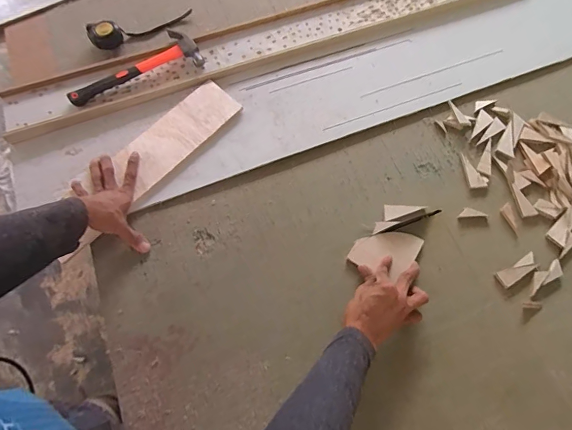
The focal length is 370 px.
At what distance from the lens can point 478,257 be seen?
0.64 m

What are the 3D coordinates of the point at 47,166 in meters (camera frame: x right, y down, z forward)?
(-0.436, -0.091, 0.716)

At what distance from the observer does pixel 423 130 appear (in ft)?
2.36

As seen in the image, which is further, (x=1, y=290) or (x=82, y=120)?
(x=82, y=120)

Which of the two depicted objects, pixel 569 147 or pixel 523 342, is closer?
pixel 523 342

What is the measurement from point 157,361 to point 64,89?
1.817 ft

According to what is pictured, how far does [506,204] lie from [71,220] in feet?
2.34

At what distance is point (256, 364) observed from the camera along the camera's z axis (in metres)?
0.60

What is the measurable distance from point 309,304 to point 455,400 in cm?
26.2

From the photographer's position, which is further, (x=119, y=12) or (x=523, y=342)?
(x=119, y=12)

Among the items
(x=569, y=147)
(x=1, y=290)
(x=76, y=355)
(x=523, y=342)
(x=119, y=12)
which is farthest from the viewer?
(x=76, y=355)

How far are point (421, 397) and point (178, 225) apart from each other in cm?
48.5

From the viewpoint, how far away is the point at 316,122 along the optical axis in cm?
72.3

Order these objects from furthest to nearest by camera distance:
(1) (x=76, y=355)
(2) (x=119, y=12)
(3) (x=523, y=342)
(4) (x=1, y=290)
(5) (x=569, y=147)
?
(1) (x=76, y=355) → (2) (x=119, y=12) → (5) (x=569, y=147) → (3) (x=523, y=342) → (4) (x=1, y=290)

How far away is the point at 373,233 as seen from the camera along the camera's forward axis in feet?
2.14

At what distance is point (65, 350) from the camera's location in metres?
1.36

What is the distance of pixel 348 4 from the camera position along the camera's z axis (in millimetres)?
800

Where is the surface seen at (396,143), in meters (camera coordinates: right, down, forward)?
(0.218, -0.140, 0.712)

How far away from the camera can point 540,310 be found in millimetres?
596

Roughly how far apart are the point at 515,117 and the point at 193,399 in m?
0.77

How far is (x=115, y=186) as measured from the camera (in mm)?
673

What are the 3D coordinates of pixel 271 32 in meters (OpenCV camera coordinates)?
(-0.030, -0.394, 0.787)

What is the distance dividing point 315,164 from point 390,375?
0.38m
